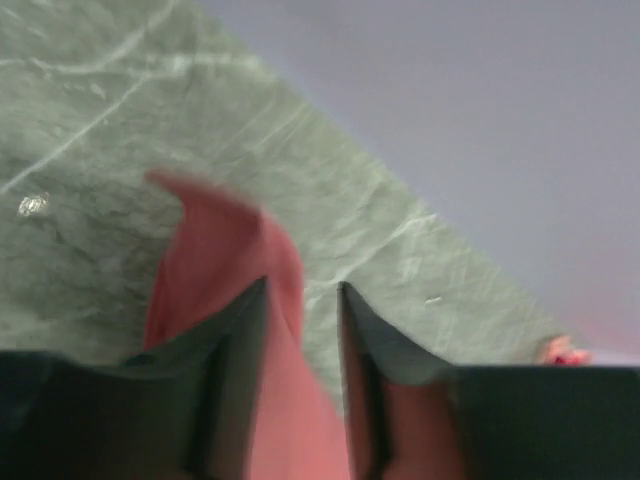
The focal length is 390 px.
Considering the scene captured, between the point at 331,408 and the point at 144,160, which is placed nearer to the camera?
the point at 144,160

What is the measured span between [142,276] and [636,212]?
1.267 feet

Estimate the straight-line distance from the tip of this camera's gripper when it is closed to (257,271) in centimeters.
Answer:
16.3

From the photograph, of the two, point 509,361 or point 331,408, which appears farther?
point 509,361

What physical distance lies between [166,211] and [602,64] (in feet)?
0.886

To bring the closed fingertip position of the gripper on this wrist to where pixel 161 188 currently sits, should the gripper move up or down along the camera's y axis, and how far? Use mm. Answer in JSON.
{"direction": "up", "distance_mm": 54}

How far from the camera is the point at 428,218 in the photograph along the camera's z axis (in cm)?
45.5

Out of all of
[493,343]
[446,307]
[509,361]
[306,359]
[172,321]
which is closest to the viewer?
[172,321]

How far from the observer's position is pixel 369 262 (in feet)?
1.309

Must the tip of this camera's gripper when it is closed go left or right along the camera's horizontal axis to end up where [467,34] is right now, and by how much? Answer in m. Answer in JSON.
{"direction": "right", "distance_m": 0.089}

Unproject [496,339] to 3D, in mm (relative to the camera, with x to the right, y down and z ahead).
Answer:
(272, 149, 596)

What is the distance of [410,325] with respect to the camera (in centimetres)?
45.4

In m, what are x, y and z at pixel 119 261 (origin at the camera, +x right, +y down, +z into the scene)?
(-0.128, 0.012, 0.251)

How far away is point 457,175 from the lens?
1.206 ft

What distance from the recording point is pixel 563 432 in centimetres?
3.0

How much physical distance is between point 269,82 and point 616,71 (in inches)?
8.81

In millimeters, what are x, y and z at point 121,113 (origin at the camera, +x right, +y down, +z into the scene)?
(-124, -81, 243)

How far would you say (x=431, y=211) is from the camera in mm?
458

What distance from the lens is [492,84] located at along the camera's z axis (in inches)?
9.61

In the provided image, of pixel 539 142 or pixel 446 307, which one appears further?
pixel 446 307

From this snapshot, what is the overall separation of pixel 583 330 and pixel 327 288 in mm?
646

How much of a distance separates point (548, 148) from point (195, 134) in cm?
25.4

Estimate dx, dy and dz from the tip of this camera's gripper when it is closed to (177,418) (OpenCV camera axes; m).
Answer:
(-0.020, 0.014, -0.079)

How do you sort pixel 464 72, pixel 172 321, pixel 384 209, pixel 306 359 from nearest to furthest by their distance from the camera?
1. pixel 464 72
2. pixel 172 321
3. pixel 306 359
4. pixel 384 209

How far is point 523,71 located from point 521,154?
0.090m

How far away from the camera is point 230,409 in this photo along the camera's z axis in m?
0.111

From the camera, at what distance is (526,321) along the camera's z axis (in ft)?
2.162
